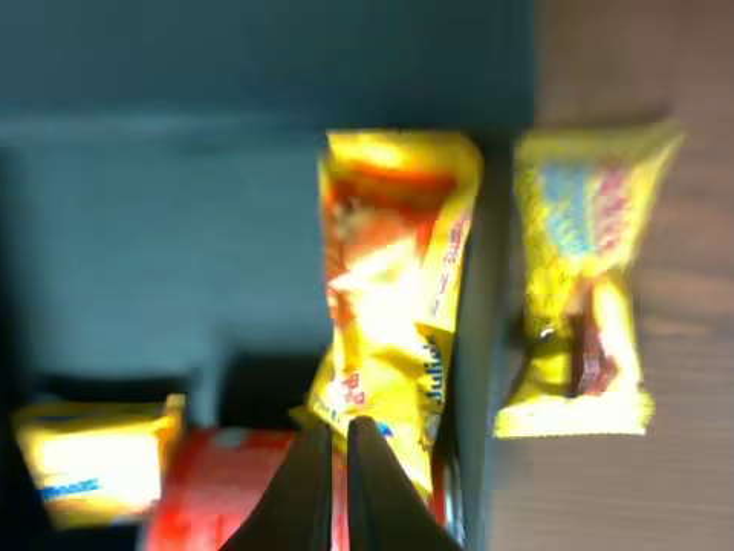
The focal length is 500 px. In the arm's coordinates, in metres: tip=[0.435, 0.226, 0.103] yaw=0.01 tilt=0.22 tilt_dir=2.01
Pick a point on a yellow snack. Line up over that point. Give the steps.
Yellow snack: pixel (95, 446)
Where the gripper would land: (353, 335)
Offset right in the image ≈ -0.105 m
Offset up in the image ≈ -0.060 m
Image right, in the arm's axes = (cos(yaw), sin(yaw)) = (cos(0.01), sin(0.01)) = (1.000, 0.010)
Image up, in the arm's axes = (-sin(yaw), cos(yaw)) = (-0.010, 1.000)
Move = offset right × image right + offset up × image up = -0.105 × (1.000, 0.010) + (-0.060) × (-0.010, 1.000) = (-0.104, -0.061) m
Goal = tip + move = (0.435, 0.226) + (-0.104, -0.061) = (0.331, 0.165) m
Distance to move = √((-0.104)² + (-0.061)²) = 0.121 m
Lined up already (within 0.02 m)? 0.121 ≥ 0.02, so no
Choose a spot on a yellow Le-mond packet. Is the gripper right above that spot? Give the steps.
Yellow Le-mond packet: pixel (587, 170)
Where the gripper would land: (353, 335)
Offset right in the image ≈ 0.074 m
Offset up in the image ≈ 0.052 m
Image right, in the arm's axes = (cos(yaw), sin(yaw)) = (cos(0.01), sin(0.01)) = (1.000, 0.010)
Image up, in the arm's axes = (-sin(yaw), cos(yaw)) = (-0.010, 1.000)
Move = offset right × image right + offset up × image up = 0.074 × (1.000, 0.010) + 0.052 × (-0.010, 1.000) = (0.073, 0.053) m
Goal = tip + move = (0.435, 0.226) + (0.073, 0.053) = (0.508, 0.279) m
Distance to move = √(0.073² + 0.053²) = 0.090 m
Lined up (within 0.02 m)? 0.090 ≥ 0.02, so no
